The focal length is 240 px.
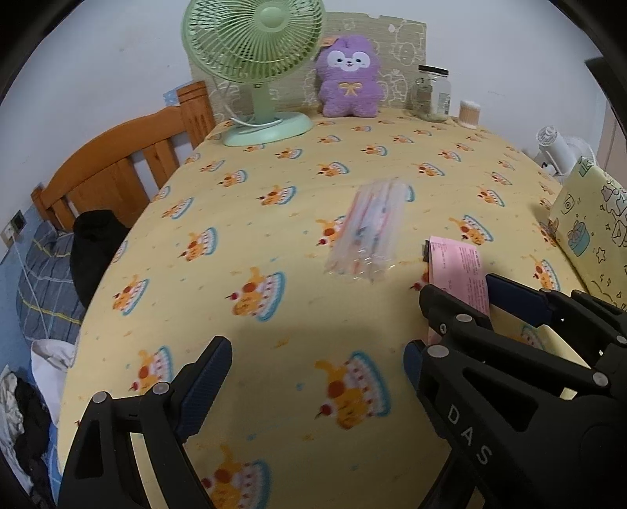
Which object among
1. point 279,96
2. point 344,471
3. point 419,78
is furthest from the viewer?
point 279,96

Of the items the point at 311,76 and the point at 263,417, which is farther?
the point at 311,76

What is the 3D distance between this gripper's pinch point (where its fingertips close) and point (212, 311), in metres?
0.07

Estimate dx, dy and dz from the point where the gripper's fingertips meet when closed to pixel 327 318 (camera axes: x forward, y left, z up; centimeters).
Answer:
(0.3, -0.6, 1.0)

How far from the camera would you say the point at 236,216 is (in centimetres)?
20.5

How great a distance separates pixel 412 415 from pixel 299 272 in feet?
0.36

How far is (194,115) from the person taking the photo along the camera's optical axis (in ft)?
1.44

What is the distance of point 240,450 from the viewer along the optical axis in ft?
0.29

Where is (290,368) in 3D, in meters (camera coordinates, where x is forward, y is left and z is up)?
(0.116, 0.013, -0.048)

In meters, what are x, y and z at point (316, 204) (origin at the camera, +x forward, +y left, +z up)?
(0.206, 0.000, 0.060)

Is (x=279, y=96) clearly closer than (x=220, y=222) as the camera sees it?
No

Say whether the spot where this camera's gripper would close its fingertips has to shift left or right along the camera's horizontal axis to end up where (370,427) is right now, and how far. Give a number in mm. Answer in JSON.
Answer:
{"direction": "right", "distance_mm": 25}

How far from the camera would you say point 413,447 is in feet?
0.27

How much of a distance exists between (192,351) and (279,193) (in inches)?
6.53

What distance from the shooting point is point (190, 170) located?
11.99 inches

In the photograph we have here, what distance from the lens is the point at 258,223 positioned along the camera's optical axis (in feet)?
0.64

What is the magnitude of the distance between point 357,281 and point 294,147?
25.7cm

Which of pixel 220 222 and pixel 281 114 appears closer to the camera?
pixel 220 222

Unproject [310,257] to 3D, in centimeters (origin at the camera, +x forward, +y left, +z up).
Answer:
(16.5, 0.4, 1.1)

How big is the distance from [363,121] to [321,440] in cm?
49.3

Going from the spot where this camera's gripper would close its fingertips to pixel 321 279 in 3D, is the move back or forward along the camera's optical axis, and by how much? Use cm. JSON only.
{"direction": "forward", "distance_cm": 2.2}

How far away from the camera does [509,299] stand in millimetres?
107

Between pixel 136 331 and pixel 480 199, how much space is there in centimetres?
33.4

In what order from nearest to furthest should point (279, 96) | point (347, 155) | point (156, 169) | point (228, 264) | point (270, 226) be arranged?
point (228, 264), point (270, 226), point (347, 155), point (279, 96), point (156, 169)

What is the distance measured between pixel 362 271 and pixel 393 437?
101 mm

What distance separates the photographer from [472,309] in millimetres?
88

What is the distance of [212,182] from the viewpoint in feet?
0.86
